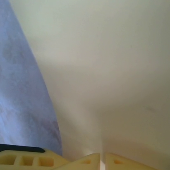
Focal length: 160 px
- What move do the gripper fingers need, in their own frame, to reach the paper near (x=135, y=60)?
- Right by 0.6 in, then up by 2.2 in, then forward by 0.2 in.
